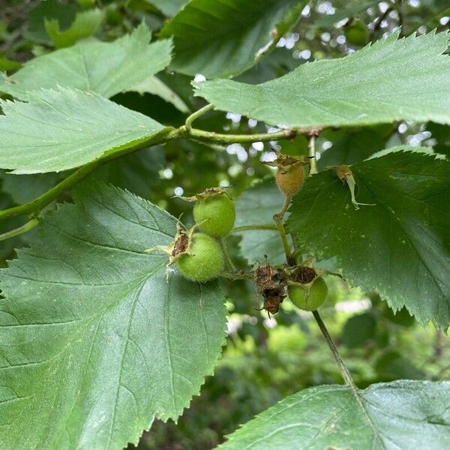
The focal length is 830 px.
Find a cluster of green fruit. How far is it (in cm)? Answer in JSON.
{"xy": [211, 255], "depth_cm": 21.0}
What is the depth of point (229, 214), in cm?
21.3
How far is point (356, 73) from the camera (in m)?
0.20
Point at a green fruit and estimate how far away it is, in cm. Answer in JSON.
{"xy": [201, 259], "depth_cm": 20.8}
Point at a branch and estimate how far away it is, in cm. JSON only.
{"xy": [240, 137], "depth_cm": 23.0}
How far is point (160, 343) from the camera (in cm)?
20.8
